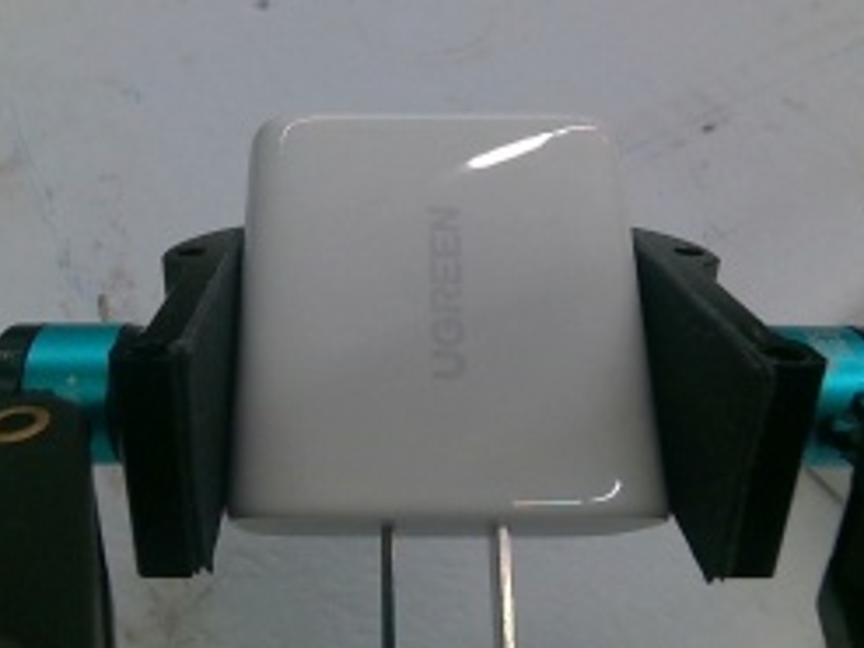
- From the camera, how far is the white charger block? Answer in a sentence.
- The distance from the camera to the white charger block is 9.0 cm.
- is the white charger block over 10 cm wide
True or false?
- false
